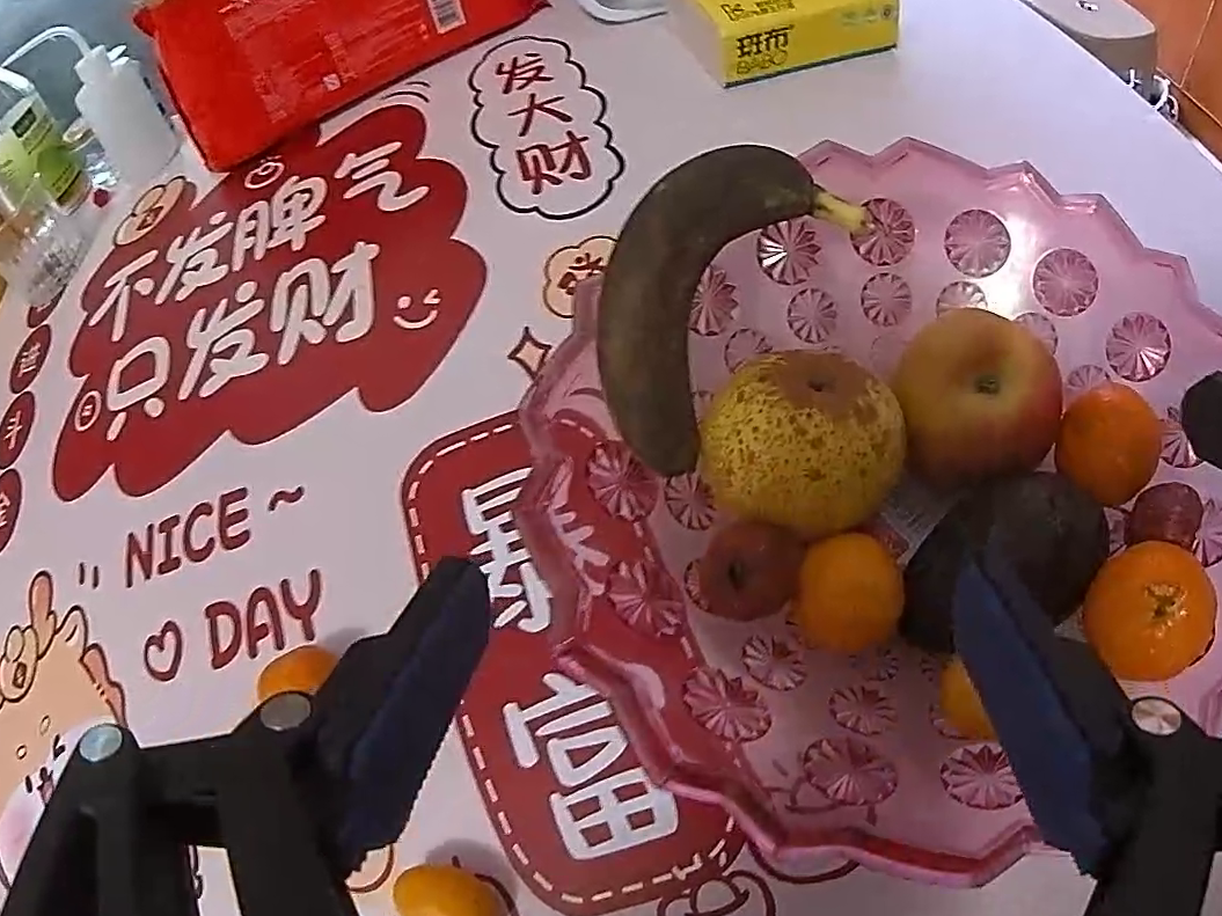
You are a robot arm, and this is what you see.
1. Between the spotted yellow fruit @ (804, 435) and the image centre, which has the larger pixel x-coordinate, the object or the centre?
the object
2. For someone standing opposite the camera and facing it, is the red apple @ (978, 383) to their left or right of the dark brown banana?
left
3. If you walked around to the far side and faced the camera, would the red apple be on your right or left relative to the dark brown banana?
left
